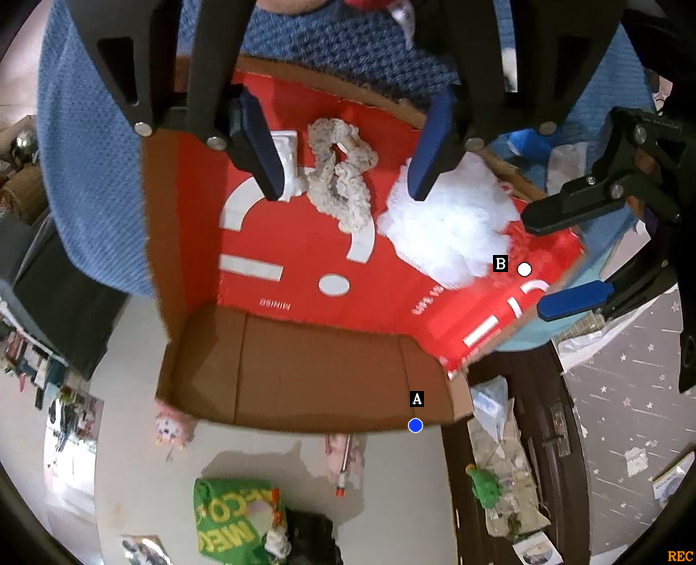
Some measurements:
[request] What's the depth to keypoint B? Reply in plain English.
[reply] I'd estimate 251 mm.
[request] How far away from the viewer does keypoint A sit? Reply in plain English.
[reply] I'd estimate 275 mm.
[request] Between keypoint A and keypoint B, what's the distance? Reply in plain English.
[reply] I'd say 224 mm.
